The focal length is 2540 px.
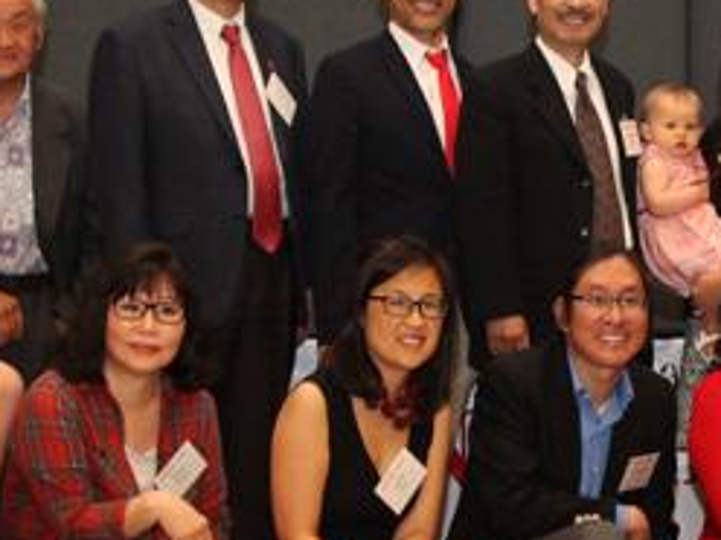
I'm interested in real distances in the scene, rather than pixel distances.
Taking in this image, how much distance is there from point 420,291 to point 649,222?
80 cm

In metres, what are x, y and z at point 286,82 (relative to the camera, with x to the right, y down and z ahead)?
(-0.13, -0.34, 4.69)

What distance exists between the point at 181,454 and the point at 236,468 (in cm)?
30

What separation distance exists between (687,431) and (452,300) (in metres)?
0.49

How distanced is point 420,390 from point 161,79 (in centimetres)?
106

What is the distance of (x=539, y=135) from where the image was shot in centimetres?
432

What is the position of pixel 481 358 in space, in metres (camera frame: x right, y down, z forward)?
(0.21, 0.15, 4.37)

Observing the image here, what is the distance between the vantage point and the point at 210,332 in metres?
4.34

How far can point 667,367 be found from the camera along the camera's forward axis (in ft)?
15.3

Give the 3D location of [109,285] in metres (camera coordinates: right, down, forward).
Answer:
(-0.36, 0.02, 3.68)

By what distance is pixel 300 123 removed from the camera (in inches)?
179

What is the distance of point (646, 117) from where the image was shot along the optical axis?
4352 millimetres

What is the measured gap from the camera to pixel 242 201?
4.52m

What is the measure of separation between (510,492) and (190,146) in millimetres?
1102

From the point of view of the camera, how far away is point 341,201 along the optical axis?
14.7 ft

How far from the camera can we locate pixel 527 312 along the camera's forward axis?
4.36 metres

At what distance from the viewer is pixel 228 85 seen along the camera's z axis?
4574 mm

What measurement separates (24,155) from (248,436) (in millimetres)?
747
